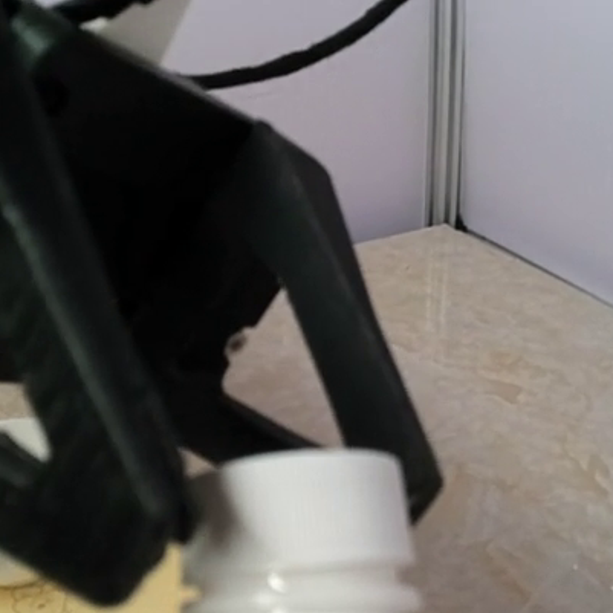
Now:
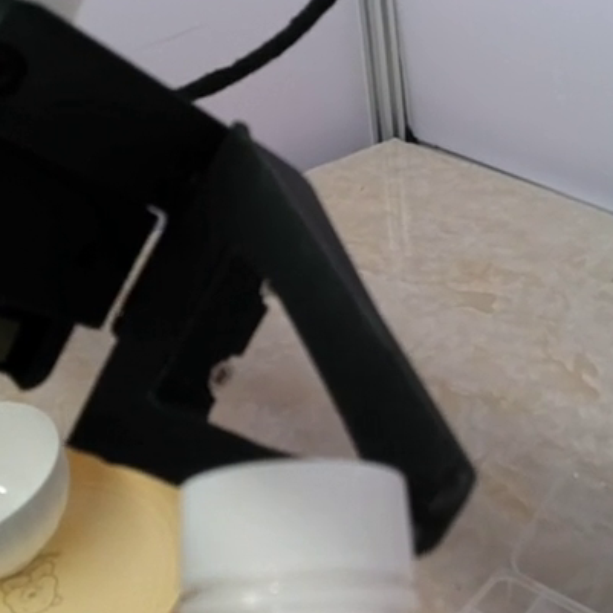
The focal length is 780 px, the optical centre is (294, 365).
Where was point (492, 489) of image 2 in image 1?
[494, 571]
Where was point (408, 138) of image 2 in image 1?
[458, 226]
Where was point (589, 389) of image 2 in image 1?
[599, 488]
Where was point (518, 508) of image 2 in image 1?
[517, 591]
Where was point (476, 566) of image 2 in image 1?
out of view
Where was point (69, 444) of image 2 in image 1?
moved
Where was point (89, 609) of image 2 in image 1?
out of view
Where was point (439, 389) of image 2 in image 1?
[456, 469]
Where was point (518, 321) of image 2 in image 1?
[540, 415]
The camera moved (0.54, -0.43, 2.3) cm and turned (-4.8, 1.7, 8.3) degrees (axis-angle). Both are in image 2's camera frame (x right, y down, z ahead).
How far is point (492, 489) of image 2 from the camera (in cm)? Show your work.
Same point in image 1: (494, 571)
Lens distortion: too large to triangulate
Depth by eye ≈ 43.5 cm
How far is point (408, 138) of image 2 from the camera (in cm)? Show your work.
Same point in image 1: (458, 226)
Lens distortion: too large to triangulate
Depth by eye ≈ 95.8 cm
